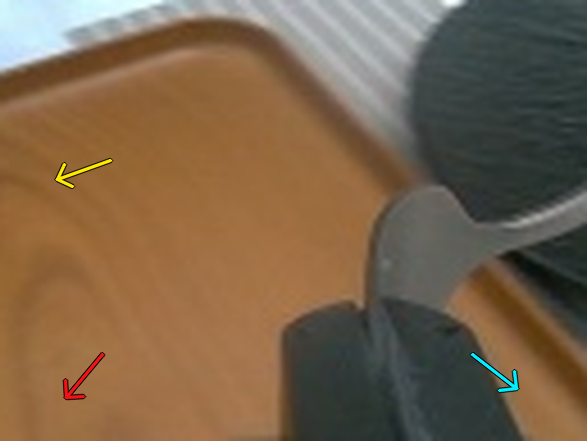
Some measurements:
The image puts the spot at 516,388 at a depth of 28 centimetres.
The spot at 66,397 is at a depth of 28 centimetres.
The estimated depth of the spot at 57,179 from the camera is 35 centimetres.
